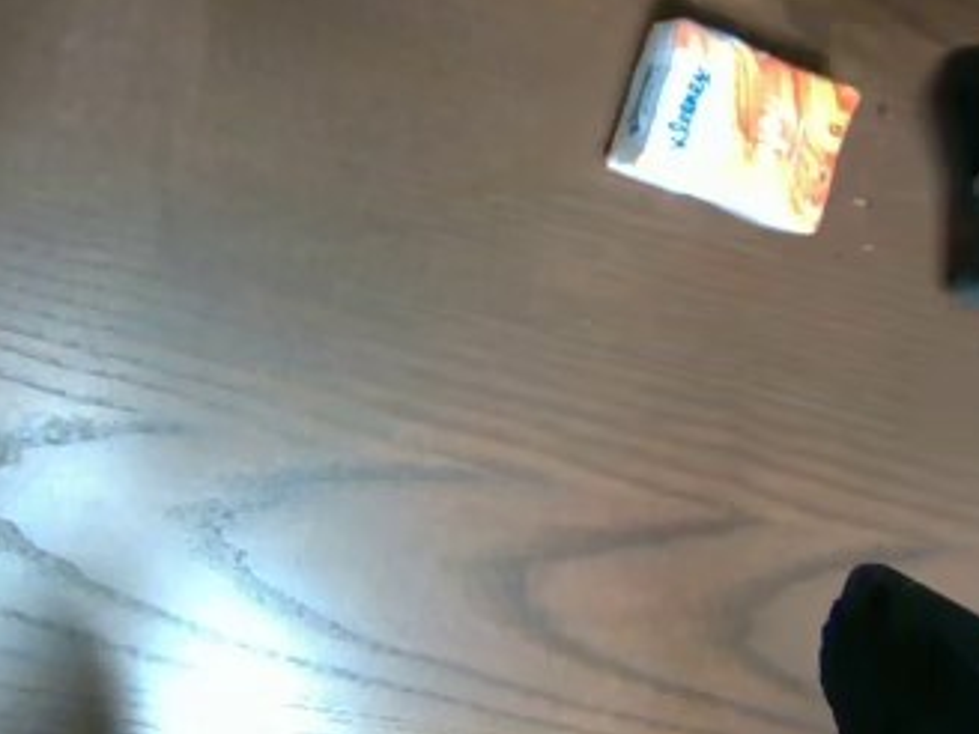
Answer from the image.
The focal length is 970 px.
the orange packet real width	2.8 inches
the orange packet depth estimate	12.4 inches
